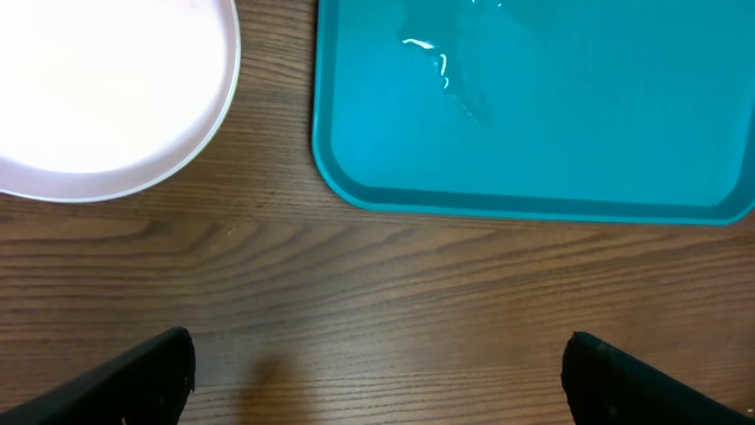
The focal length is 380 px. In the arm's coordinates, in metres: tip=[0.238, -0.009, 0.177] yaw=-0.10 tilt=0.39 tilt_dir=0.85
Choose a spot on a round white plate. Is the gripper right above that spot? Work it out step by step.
Round white plate: at (119, 70)
Going straight down, the gripper lands at: (317, 224)
Offset right in the image ≈ -0.117 m
Offset up in the image ≈ 0.099 m
Image right, in the arm's axes = (cos(yaw), sin(yaw)) = (cos(-0.10), sin(-0.10)) = (0.995, -0.100)
Image up, in the arm's axes = (-sin(yaw), cos(yaw)) = (0.100, 0.995)
Move = offset right * image right + offset up * image up = -0.117 * (0.995, -0.100) + 0.099 * (0.100, 0.995) = (-0.107, 0.110) m
Target = tip + move = (0.238, -0.009) + (-0.107, 0.110) = (0.131, 0.101) m
Distance to move = sqrt((-0.107)^2 + 0.110^2) = 0.153 m
Lined up (within 0.02 m)? 0.153 >= 0.02, so no
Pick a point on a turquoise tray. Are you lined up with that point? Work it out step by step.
Turquoise tray: at (546, 110)
Going straight down, the gripper lands at: (317, 224)
Offset right in the image ≈ 0.179 m
Offset up in the image ≈ 0.086 m
Image right, in the arm's axes = (cos(yaw), sin(yaw)) = (cos(-0.10), sin(-0.10)) = (0.995, -0.100)
Image up, in the arm's axes = (-sin(yaw), cos(yaw)) = (0.100, 0.995)
Move = offset right * image right + offset up * image up = 0.179 * (0.995, -0.100) + 0.086 * (0.100, 0.995) = (0.187, 0.068) m
Target = tip + move = (0.238, -0.009) + (0.187, 0.068) = (0.425, 0.059) m
Distance to move = sqrt(0.187^2 + 0.068^2) = 0.199 m
Lined up (within 0.02 m)? 0.199 >= 0.02, so no
